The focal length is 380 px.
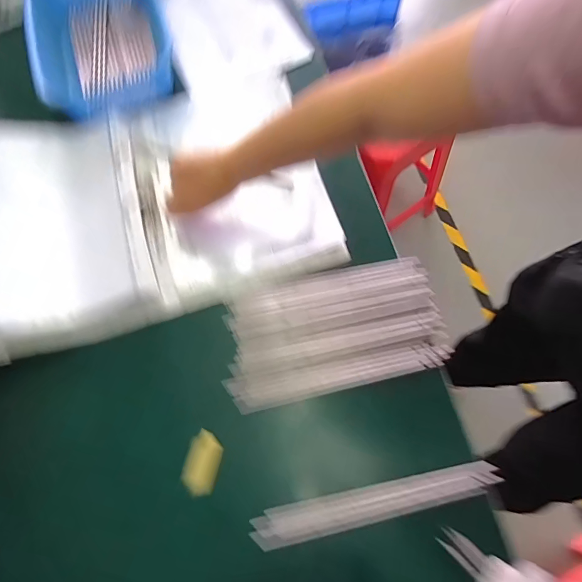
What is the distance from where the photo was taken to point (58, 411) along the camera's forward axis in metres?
0.488

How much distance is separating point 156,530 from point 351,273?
0.397 meters

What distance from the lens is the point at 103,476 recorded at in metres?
0.473

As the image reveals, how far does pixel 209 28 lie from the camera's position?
0.655 m

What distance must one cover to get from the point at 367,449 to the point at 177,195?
0.877 metres

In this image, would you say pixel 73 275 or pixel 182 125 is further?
pixel 182 125

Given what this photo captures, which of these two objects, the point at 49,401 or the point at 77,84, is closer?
the point at 49,401

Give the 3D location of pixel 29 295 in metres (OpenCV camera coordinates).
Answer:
(-0.333, 0.006, 0.488)

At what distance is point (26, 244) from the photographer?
50.3 centimetres

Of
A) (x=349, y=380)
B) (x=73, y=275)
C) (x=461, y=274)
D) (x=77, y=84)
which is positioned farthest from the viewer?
(x=461, y=274)

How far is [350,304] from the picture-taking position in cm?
49.0

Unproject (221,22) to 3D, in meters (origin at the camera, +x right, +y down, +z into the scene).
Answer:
(-0.120, -0.460, 0.657)

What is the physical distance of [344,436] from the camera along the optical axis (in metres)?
1.069

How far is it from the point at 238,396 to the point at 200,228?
9.66 inches

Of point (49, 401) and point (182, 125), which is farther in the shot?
point (182, 125)

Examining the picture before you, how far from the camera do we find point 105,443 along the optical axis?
1.618 feet

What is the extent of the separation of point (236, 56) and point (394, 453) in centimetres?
100.0

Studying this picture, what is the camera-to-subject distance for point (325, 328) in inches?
19.03

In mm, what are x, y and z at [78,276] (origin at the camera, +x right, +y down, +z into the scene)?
(-286, -19, 516)

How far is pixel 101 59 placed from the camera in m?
0.595

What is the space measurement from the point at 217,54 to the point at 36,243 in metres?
0.426

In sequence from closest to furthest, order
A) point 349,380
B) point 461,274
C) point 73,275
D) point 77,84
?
point 349,380
point 73,275
point 77,84
point 461,274

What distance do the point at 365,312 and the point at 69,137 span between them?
0.497 meters
